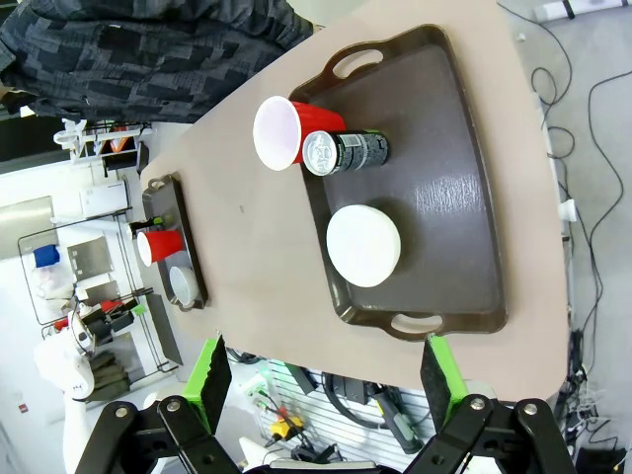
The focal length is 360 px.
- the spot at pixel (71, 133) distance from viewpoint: 256.1 cm
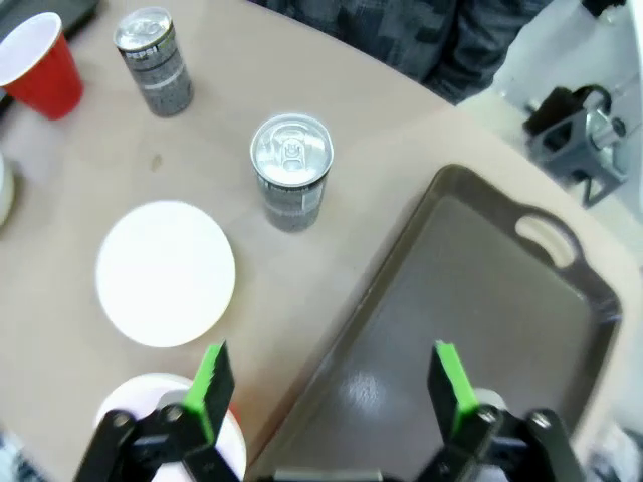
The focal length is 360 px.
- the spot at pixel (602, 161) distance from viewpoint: 103.9 cm
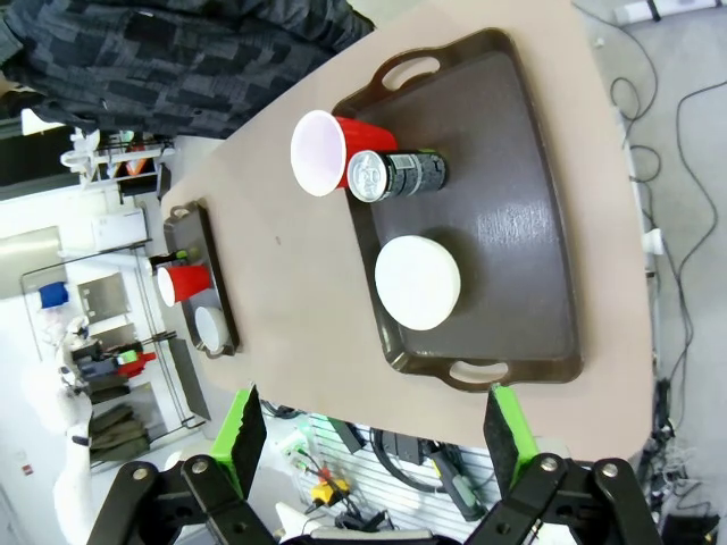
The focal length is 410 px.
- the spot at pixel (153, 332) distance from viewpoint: 418.2 cm
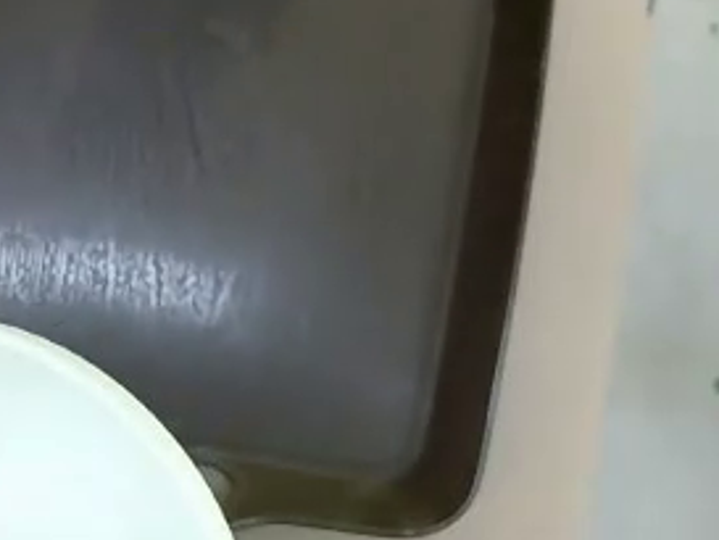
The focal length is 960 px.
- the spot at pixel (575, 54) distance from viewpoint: 44.8 cm
